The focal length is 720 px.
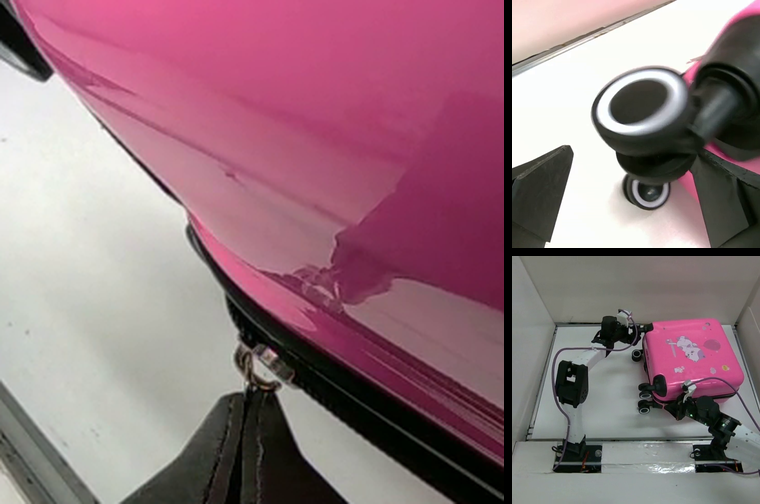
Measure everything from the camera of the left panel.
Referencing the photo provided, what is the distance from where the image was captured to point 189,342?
0.309 meters

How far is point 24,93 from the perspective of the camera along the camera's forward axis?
0.420 m

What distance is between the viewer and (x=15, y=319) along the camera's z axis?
0.358 meters

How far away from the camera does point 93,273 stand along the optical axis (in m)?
0.348

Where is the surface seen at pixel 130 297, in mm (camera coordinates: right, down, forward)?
(-56, 21, 333)

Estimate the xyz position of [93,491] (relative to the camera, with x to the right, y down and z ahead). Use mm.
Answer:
(-68, 103, 302)

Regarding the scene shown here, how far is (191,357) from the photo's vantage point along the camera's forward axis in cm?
30.6

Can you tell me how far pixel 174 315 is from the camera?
12.52 inches

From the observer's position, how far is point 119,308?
33.3 centimetres

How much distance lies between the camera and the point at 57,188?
0.380m

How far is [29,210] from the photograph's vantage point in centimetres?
38.3

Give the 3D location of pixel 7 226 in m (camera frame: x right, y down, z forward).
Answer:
(-0.129, -0.013, 0.386)
